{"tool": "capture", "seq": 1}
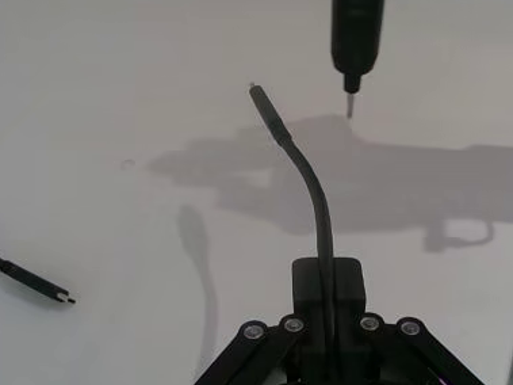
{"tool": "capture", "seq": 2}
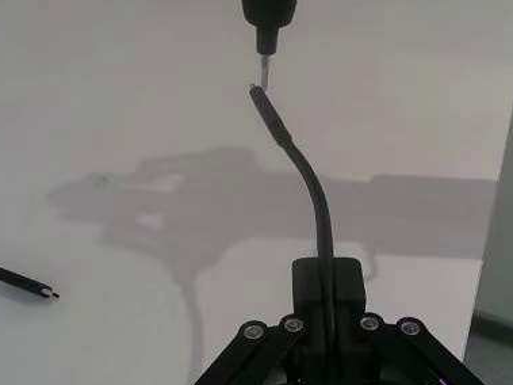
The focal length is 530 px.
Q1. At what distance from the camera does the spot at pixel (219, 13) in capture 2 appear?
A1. 552 millimeters

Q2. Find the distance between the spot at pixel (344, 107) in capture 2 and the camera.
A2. 420 millimeters

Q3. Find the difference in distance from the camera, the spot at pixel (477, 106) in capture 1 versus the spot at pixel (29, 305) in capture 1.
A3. 103 millimeters

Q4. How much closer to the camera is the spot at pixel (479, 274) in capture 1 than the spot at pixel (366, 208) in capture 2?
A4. 66 millimeters

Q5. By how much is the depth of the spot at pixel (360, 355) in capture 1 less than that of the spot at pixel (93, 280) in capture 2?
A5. 166 millimeters

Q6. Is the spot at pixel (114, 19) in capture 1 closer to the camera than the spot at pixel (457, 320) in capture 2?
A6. No

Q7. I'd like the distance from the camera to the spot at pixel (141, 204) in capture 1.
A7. 325 millimeters

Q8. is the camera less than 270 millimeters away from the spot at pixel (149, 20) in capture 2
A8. No

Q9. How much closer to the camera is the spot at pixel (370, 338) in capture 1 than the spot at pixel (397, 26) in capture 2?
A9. 370 millimeters

